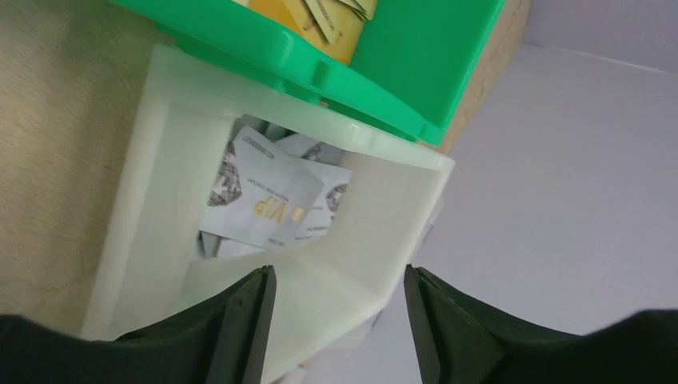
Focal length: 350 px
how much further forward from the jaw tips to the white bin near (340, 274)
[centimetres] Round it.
5 centimeters
